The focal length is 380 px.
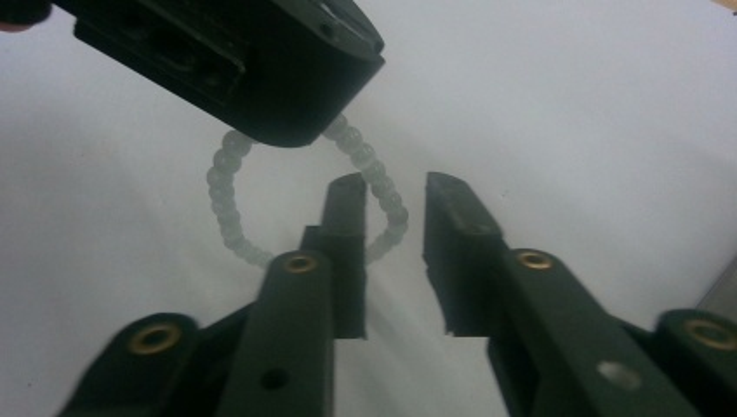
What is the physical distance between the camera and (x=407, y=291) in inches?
5.52

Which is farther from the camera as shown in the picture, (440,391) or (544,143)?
(544,143)

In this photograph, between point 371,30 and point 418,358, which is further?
point 418,358

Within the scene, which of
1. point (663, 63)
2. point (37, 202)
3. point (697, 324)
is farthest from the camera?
point (663, 63)

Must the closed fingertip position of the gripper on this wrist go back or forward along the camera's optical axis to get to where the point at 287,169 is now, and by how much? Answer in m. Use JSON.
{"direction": "forward", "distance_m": 0.054}

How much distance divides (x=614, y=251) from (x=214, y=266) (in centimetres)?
15.9

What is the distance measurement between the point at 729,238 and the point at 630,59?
0.126 m

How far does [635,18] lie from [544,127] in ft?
0.478

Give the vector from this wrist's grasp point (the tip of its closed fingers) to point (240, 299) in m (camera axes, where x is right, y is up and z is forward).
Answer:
(-0.054, -0.026, 0.022)

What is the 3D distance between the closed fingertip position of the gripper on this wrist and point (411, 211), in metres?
0.048

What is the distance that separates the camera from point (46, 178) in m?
0.156

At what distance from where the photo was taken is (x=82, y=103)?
0.180 metres

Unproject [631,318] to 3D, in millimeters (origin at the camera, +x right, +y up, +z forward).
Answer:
(98, -41, 139)

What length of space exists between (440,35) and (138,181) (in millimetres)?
185

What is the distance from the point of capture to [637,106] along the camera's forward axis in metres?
0.207

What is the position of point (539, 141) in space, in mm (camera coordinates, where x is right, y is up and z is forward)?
(85, 33, 187)

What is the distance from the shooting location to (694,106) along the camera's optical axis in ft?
0.688

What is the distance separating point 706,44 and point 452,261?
28.6 centimetres

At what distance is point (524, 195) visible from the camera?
168mm

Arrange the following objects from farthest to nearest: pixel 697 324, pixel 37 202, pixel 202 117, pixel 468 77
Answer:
pixel 468 77 > pixel 202 117 > pixel 37 202 > pixel 697 324

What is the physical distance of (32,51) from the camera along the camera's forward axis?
0.648 feet

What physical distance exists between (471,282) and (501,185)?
0.101 metres

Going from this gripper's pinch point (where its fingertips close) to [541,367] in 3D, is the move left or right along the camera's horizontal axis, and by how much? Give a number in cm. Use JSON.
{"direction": "right", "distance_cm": 1.7}

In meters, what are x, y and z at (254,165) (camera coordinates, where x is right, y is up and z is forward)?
(-0.050, 0.019, 0.166)

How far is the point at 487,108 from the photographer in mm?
197

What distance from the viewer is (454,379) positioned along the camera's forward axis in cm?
12.4
